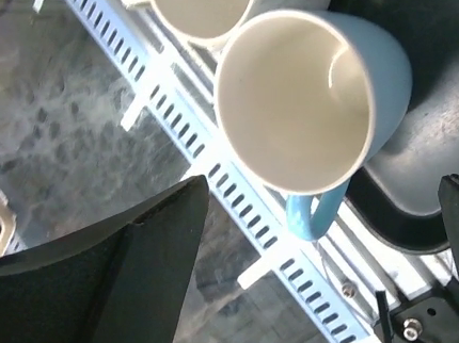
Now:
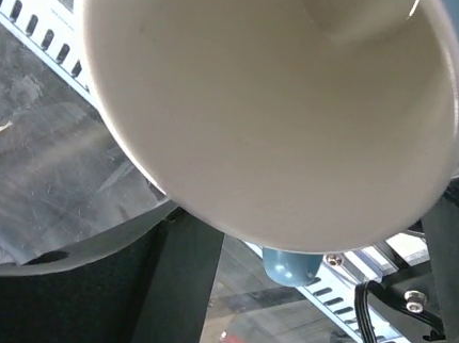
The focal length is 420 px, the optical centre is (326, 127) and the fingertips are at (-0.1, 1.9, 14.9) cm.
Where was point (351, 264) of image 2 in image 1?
[362, 297]
